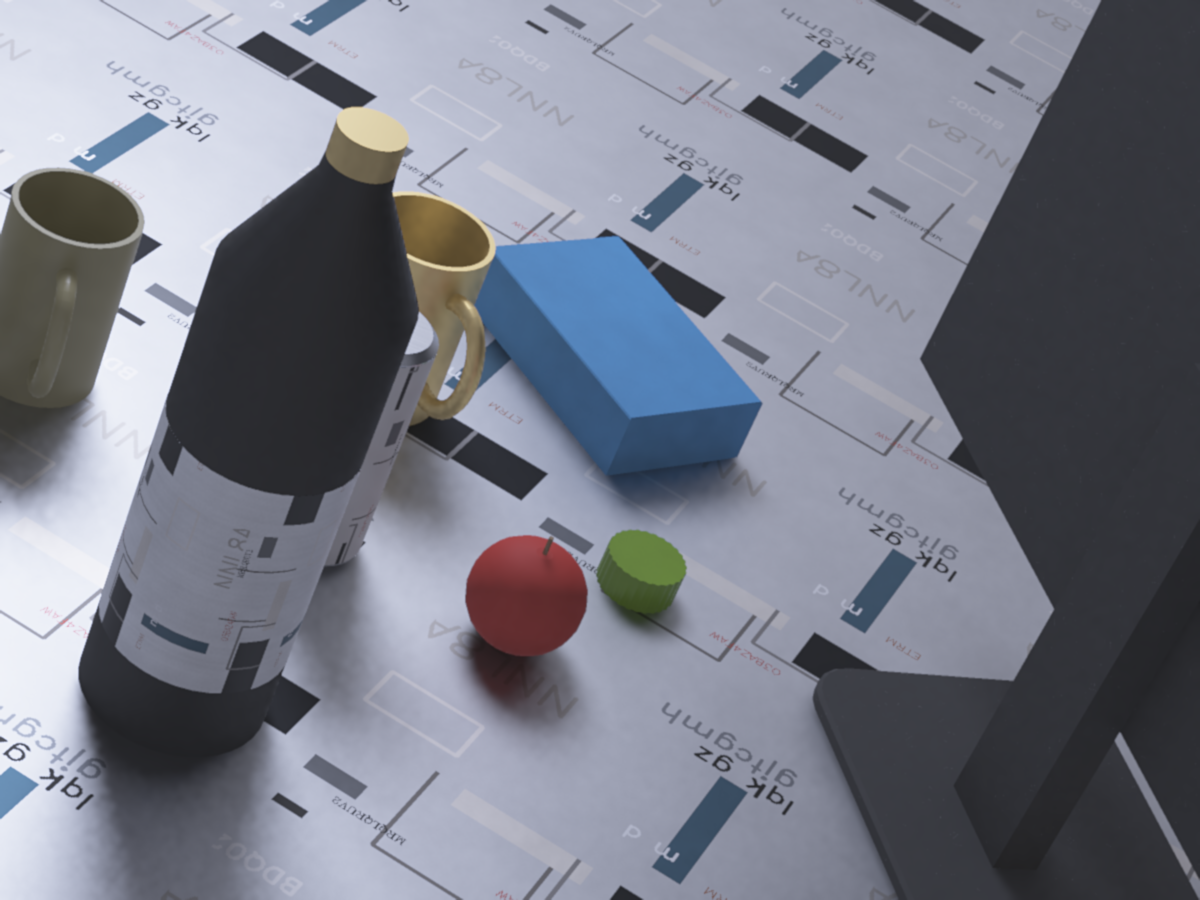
Input: In this photo, does pixel [999, 526] lie less than 1.1 metres from the point the shot was taken from?
Output: nope
Input: does the camera sit more than 0.8 metres from the box located at [615, 355]
Output: yep
Input: Work out how far the bottle located at [256, 453] is from the box located at [615, 355]. Answer in m. Answer in a sentence.
Output: The vector from the bottle located at [256, 453] to the box located at [615, 355] has a length of 0.43 metres.
Input: I need to know which of the bottle located at [256, 453] and the cap located at [641, 571] is farther from the camera. Answer in a sentence.
Output: Of the bottle located at [256, 453] and the cap located at [641, 571], the more distant from the viewpoint is the cap.
